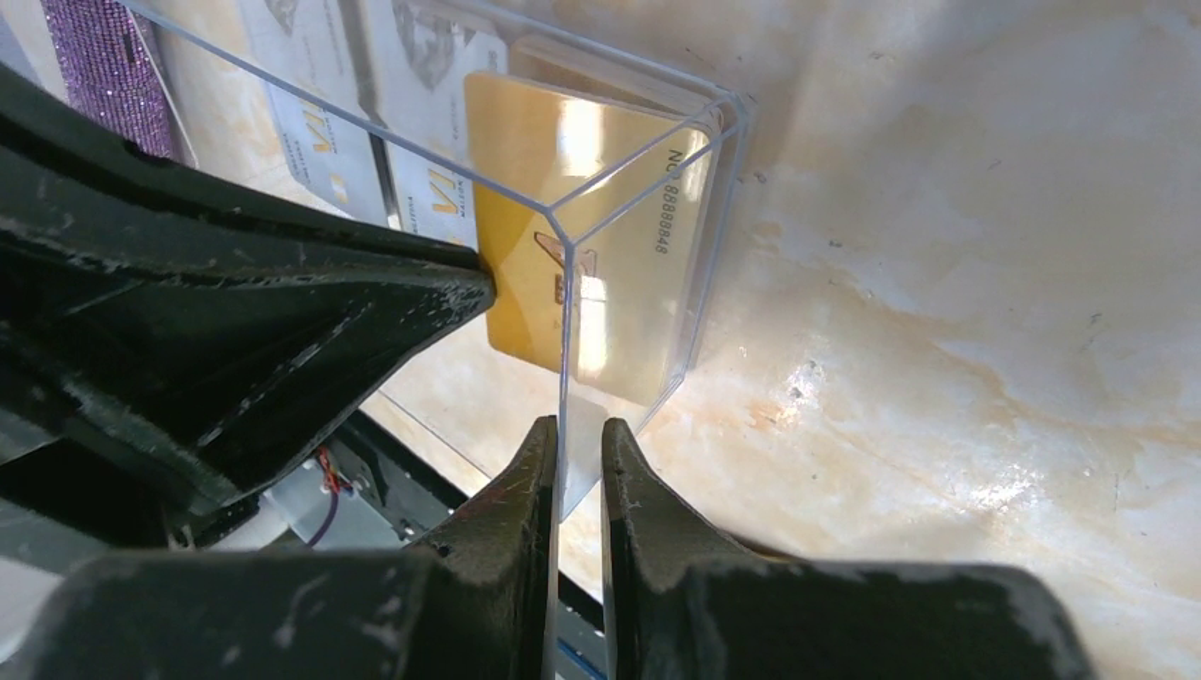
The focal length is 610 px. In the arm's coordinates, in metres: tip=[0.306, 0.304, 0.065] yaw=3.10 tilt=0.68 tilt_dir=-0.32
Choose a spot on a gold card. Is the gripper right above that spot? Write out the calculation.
Gold card: pixel (548, 135)
Going straight down, the gripper lands at: (660, 358)
Offset right in the picture ≈ -0.030 m
Offset up in the picture ≈ 0.058 m
Picture right, in the arm's axes = (cos(yaw), sin(yaw)) = (cos(3.10), sin(3.10)) = (-0.999, 0.042)
Picture up, in the arm's axes = (-sin(yaw), cos(yaw)) = (-0.042, -0.999)
Move = offset right × picture right + offset up × picture up = -0.030 × (-0.999, 0.042) + 0.058 × (-0.042, -0.999) = (0.028, -0.059) m
Goal = tip + move = (0.306, 0.304) + (0.028, -0.059) = (0.334, 0.245) m
Distance to move = √(0.028² + (-0.059)²) = 0.065 m
Lined up (within 0.02 m)? 0.065 ≥ 0.02, so no
